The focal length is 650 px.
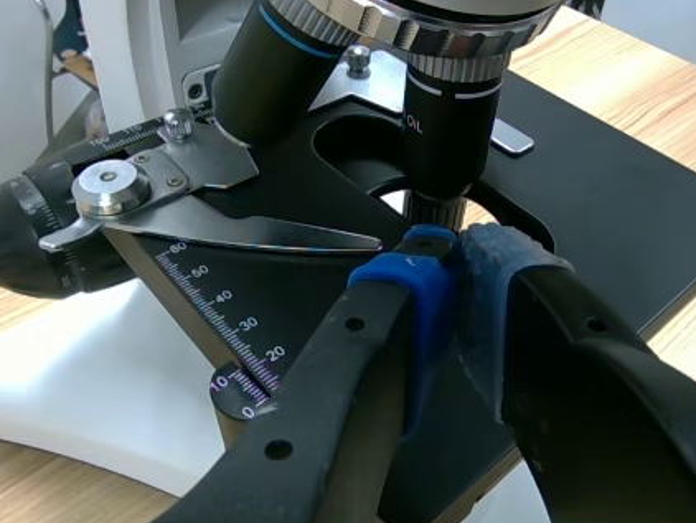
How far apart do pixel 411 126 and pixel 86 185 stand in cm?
8.0

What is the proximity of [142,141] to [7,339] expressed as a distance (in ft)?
0.545

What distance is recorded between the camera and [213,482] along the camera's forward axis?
6.9 cm

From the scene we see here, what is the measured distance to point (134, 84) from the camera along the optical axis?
213mm

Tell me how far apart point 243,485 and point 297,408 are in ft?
0.044

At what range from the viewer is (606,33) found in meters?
0.651

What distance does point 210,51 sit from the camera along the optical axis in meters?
0.215

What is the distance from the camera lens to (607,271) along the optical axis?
153mm

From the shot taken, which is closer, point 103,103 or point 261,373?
point 261,373

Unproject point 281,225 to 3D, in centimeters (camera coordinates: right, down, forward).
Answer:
(-1.6, -0.9, 16.1)

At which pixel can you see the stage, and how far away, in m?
(611,207), 0.169 m

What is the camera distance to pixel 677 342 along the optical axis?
0.370m

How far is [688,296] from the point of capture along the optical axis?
0.152 m

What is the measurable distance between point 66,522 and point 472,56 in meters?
0.278

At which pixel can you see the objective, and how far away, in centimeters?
(449, 126), 14.4 centimeters

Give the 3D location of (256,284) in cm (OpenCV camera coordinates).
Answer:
(-2.0, 0.5, 14.9)

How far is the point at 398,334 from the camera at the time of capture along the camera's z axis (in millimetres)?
100

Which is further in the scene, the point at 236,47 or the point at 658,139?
the point at 658,139

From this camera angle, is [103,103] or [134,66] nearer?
[134,66]
